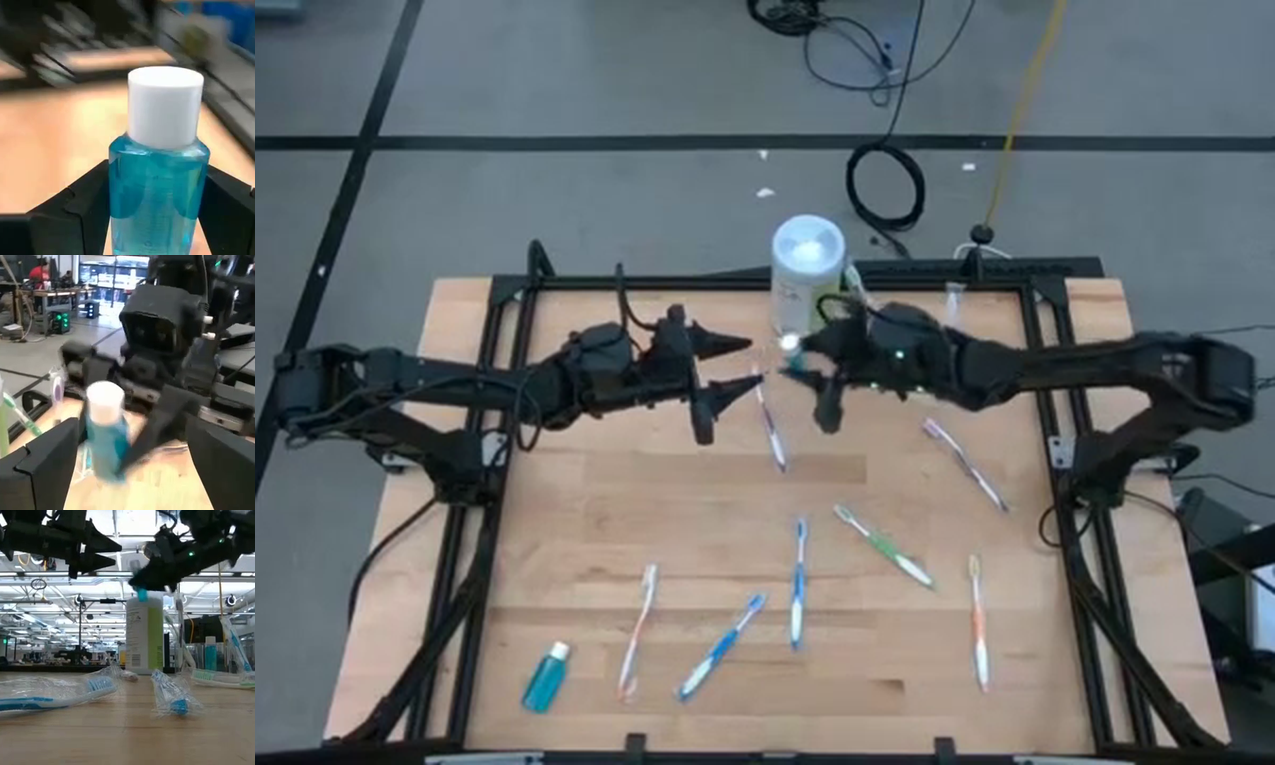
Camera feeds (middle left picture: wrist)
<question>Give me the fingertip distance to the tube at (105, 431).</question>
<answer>4.1 cm</answer>
